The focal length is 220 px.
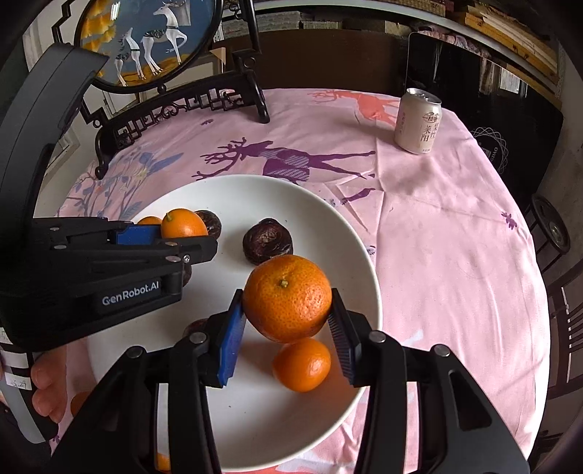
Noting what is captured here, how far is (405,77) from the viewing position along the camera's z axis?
2.195ft

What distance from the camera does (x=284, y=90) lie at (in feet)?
1.467

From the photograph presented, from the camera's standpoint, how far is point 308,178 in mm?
248

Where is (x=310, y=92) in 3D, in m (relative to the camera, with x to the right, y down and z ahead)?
(0.049, -0.332, 0.432)

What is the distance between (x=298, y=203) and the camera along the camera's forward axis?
19.7cm

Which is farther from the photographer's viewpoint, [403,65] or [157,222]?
[403,65]

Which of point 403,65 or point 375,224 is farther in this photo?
point 403,65

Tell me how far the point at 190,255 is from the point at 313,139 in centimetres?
25.1

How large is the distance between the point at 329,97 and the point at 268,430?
0.531 m

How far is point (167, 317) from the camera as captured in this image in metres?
0.166

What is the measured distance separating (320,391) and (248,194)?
0.181m

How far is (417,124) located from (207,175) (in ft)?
0.955

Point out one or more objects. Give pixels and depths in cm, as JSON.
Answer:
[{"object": "pink tablecloth", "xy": [437, 226], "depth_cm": 19.5}, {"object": "pale drink can", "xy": [418, 121], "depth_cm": 23.5}]

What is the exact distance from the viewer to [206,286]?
0.181 m

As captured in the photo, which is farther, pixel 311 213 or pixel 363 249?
pixel 311 213

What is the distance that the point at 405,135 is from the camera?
266 mm

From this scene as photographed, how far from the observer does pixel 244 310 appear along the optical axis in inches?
4.09

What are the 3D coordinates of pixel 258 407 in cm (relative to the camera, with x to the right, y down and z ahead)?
(-2.1, 11.9, 12.3)
